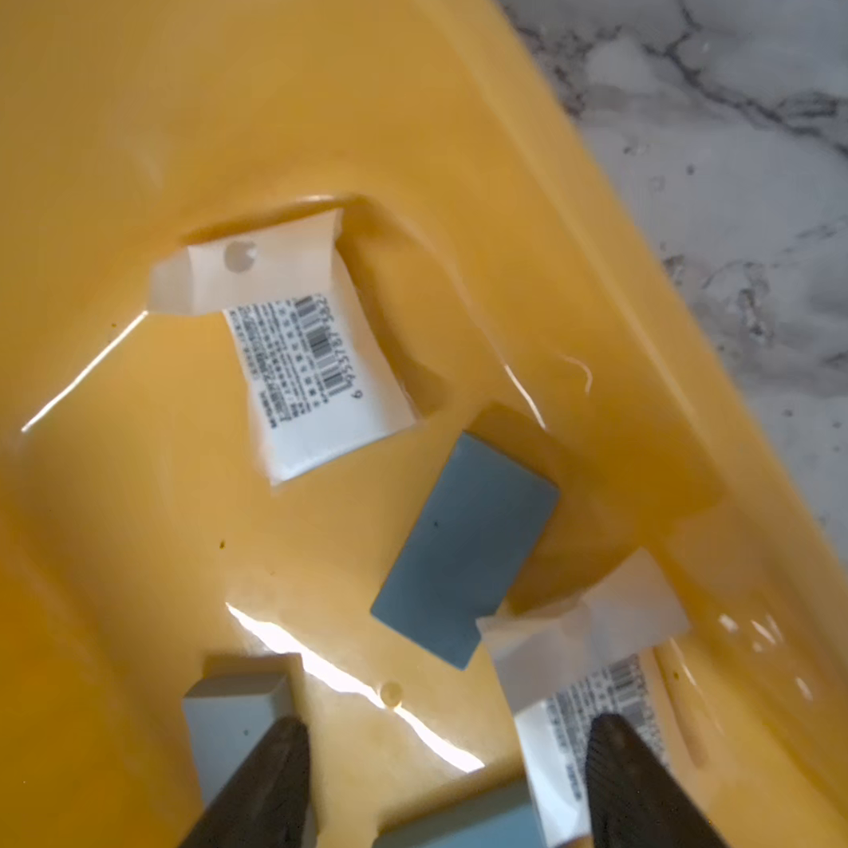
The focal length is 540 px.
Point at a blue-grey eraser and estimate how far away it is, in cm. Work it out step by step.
Location: (491, 503)
Edges: (415, 641), (513, 460)
Span in the image = √((513 − 415)² + (641 − 460)²) = 206 px
Physical span ≈ 4.4 cm
Depth = focal length × physical span ÷ span in the image = 540 × 4.4 ÷ 206 = 11.5 cm
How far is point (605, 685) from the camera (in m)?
0.116
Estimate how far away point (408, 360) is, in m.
0.125
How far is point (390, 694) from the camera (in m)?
0.134
